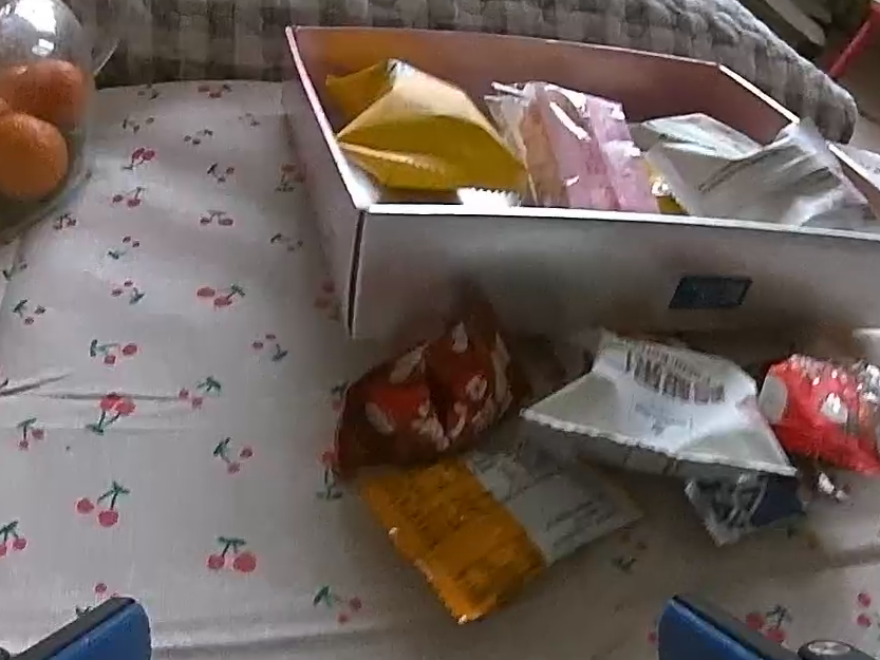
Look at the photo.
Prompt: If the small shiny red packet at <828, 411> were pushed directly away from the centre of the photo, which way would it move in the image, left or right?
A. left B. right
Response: B.

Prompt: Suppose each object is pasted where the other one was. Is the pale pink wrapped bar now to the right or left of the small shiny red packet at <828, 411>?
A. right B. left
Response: A.

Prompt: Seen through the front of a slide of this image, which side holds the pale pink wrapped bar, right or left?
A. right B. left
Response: A.

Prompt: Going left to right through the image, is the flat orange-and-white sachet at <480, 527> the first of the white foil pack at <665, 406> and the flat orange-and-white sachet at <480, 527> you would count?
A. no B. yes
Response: B.

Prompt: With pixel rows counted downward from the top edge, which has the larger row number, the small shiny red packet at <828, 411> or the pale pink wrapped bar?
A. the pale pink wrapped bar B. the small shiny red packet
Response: B.

